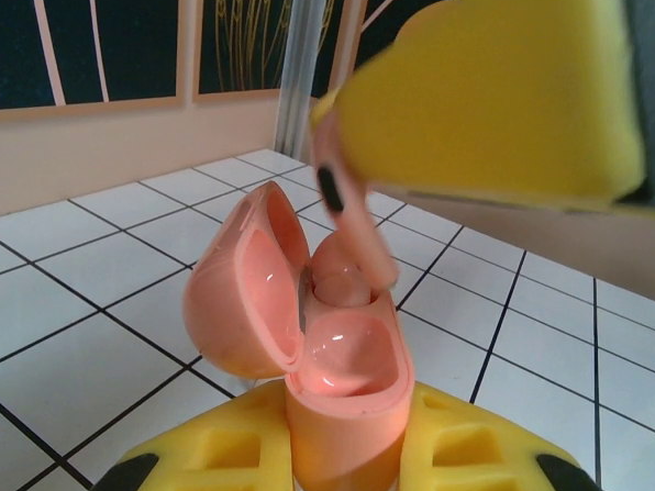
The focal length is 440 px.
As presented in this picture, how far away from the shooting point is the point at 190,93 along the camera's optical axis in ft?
2.060

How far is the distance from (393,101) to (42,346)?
1.181 feet

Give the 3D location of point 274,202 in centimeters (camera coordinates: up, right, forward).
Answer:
(1.0, -1.2, 9.9)

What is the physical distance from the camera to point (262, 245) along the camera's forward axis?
7.9 centimetres

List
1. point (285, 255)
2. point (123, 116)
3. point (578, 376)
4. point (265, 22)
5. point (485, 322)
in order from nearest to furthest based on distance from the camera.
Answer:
point (285, 255) < point (578, 376) < point (485, 322) < point (123, 116) < point (265, 22)

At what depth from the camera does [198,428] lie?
0.225ft

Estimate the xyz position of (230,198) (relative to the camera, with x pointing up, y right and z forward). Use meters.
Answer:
(0.067, -0.137, 0.616)

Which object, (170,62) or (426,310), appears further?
(170,62)

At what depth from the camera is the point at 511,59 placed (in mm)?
53

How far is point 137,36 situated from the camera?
0.523 meters

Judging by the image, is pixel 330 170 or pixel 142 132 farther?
pixel 142 132

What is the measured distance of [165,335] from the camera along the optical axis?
1.182ft

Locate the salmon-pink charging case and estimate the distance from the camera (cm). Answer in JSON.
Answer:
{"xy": [345, 423], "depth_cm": 6.3}

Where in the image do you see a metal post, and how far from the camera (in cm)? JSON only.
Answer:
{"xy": [301, 82], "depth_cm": 80.9}

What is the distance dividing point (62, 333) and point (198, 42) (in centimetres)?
44.1

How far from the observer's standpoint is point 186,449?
6.4 cm

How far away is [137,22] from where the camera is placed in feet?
1.692

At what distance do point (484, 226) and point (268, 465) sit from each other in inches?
29.05

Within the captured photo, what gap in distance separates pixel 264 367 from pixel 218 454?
18mm
